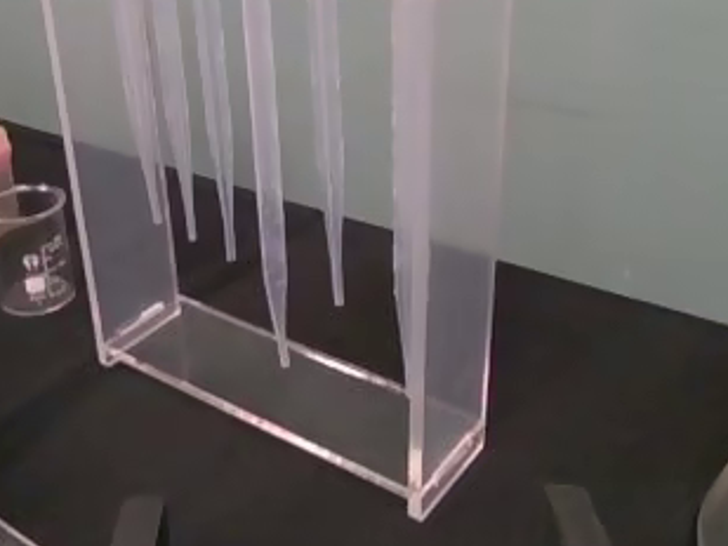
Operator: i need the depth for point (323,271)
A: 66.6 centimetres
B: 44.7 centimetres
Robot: B
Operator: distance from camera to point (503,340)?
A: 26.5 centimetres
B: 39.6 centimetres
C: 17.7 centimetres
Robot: B
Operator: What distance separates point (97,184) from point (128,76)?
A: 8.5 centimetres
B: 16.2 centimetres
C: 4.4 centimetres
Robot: C
